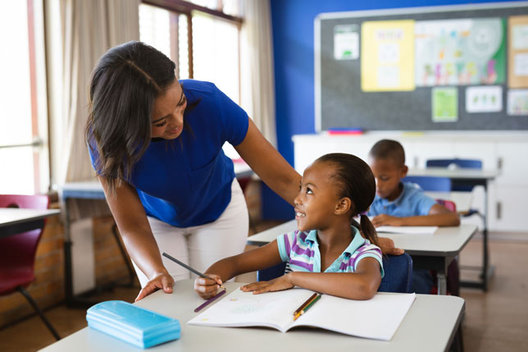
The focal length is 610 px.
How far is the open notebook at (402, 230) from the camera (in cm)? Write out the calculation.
Edge pixels: (375, 230), (436, 230)
Actual span ≈ 23.1 cm
Apparent span = 436 − 375 = 61 px
Distance = focal length × actual span / apparent span = 610 × 23.1 / 61 = 231.0 cm
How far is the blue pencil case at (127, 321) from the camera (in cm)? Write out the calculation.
Edge pixels: (88, 308), (176, 339)
Actual span ≈ 16.0 cm
Apparent span = √((176 − 88)² + (339 − 308)²) = 93 px
Distance = focal length × actual span / apparent span = 610 × 16.0 / 93 = 104.9 cm
